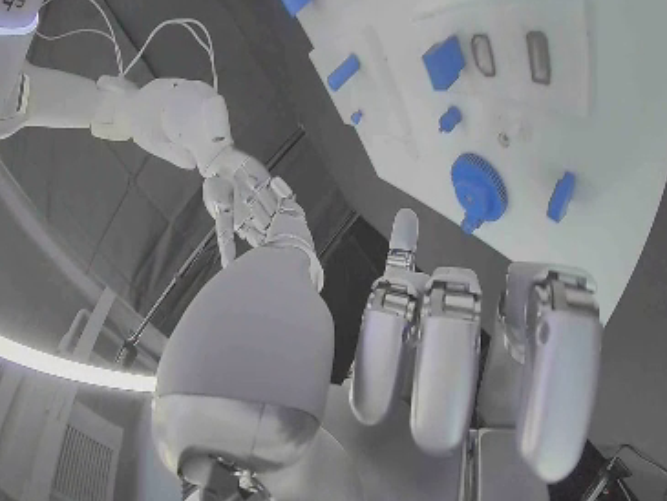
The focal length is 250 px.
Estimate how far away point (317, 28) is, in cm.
27.6
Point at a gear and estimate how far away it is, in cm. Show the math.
Pixel: (476, 185)
Edges: (470, 152), (487, 221)
Size in the image = √((487 - 470)² + (221 - 152)²) = 71 px
True size ≈ 5.5 cm
Distance from the camera = focal length × true size / size in the image = 250 × 5.5 / 71 = 19.4 cm
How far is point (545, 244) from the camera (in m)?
0.167
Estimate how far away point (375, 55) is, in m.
0.208
